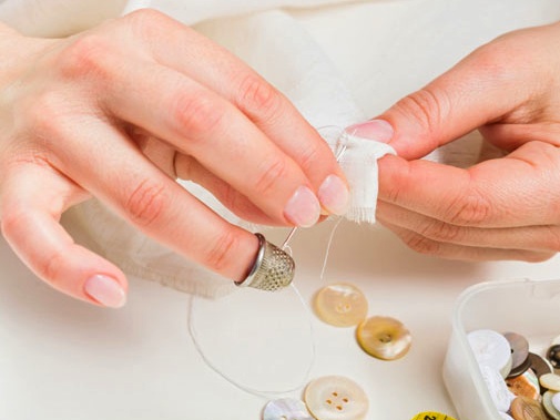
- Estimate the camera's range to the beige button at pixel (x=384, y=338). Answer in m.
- around 0.51 metres
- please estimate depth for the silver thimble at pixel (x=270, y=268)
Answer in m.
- around 0.45 metres
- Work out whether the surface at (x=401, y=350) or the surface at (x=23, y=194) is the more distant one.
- the surface at (x=401, y=350)
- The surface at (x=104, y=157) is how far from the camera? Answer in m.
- around 0.43 metres
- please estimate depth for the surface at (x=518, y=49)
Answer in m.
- around 0.51 metres
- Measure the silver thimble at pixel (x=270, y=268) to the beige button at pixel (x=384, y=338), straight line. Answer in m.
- around 0.07 metres
